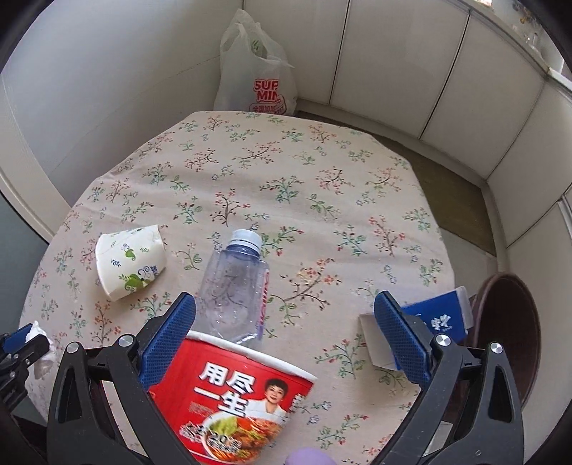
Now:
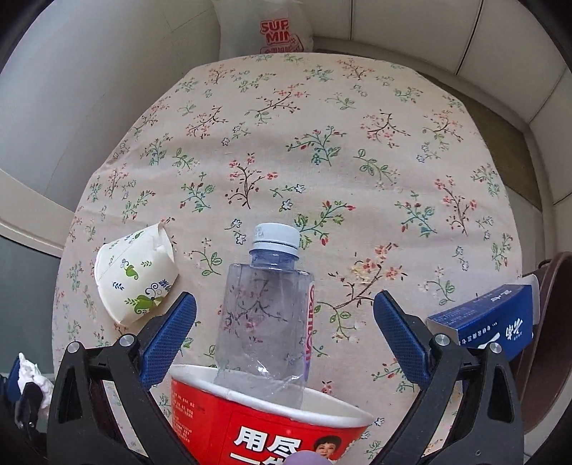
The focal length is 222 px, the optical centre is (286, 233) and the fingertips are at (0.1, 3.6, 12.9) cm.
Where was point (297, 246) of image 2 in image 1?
[260, 251]
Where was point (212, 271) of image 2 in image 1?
[193, 266]
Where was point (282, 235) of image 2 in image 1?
[251, 238]
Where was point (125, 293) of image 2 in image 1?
[120, 270]
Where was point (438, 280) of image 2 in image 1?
[368, 288]
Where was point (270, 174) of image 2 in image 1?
[245, 204]
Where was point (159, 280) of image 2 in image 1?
[151, 265]
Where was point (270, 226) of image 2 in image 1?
[243, 231]
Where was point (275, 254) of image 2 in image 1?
[245, 249]
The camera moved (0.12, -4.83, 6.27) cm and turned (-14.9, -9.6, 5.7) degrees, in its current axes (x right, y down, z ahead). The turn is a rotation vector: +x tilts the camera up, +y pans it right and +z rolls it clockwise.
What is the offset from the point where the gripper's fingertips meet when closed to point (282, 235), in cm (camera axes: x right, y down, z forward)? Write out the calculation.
In image 1: (251, 238)
Lens distortion: small
Corrected for the turn = (251, 238) rotated by (14.9, 9.6, -5.7) degrees = (286, 181)
Disparity in y = 181 − 235 = -54 px
Pixels from centre = 181 − 233 = -52 px
Depth = (focal length × move down − pixels from centre × move ahead) ÷ disparity = (222 × (-4.83) − (-52) × 6.27) ÷ (-54) = (-1072.26 − (-326.04)) ÷ (-54) = -746.22 ÷ (-54) = 13.8 cm
Right of the camera = (x − centre x) × depth ÷ focal length = (282 − 286) × 13.8 ÷ 222 = -0.2 cm
Down from the camera = (y − centre y) × depth ÷ focal length = (235 − 233) × 13.8 ÷ 222 = 0.1 cm
From the fingertips = (right, down, depth) − fingertips = (-0.2, 0.1, 13.8) − (0.1, 3.6, 12.9) = (-0.3, -3.5, 0.9) cm
Between the fingers? no
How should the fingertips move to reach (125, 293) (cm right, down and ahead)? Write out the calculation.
In image 1: (120, 270)
Lens distortion: significant, but it mostly cancels in the depth
Corrected for the turn = (120, 270) rotated by (14.9, 9.6, -5.7) degrees = (175, 224)
Disparity in y = 224 − 293 = -69 px
Pixels from centre = 224 − 233 = -9 px
Depth = (focal length × move down − pixels from centre × move ahead) ÷ disparity = (222 × (-4.83) − (-9) × 6.27) ÷ (-69) = (-1072.26 − (-56.43)) ÷ (-69) = -1015.83 ÷ (-69) = 14.7 cm
Right of the camera ≈ -13.8 cm
Down from the camera ≈ 5.1 cm
From the fingertips = (right, down, depth) − fingertips = (-13.8, 5.1, 14.7) − (0.1, 3.6, 12.9) = (-13.9, 1.5, 1.8) cm
Between the fingers? no
